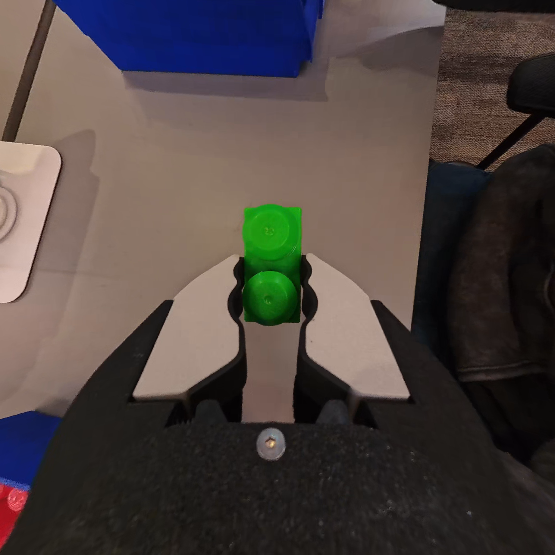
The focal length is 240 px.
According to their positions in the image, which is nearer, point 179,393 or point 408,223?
point 179,393

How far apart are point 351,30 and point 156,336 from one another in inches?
17.28

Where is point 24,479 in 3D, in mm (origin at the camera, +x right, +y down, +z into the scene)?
(-199, 158, 190)

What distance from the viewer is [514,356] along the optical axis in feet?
1.001

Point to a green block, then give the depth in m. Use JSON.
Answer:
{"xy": [271, 264], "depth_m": 0.125}

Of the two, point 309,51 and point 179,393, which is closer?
point 179,393

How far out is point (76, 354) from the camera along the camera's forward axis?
0.995 ft

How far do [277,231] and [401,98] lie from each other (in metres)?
0.311

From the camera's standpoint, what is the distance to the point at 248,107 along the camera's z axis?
319 mm

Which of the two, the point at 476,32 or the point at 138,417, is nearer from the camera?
the point at 138,417

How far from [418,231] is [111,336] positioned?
38.8cm

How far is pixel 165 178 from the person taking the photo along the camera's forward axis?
320mm

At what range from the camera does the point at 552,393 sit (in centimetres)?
30.0

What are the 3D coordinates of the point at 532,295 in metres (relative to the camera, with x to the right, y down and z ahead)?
(0.314, 0.021, 0.304)

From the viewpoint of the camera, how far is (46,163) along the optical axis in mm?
339

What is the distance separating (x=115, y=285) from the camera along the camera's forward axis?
1.014 ft

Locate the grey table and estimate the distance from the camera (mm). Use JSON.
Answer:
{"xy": [180, 180], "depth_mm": 318}

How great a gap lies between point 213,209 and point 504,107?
1354 mm

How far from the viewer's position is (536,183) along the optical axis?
0.338 metres
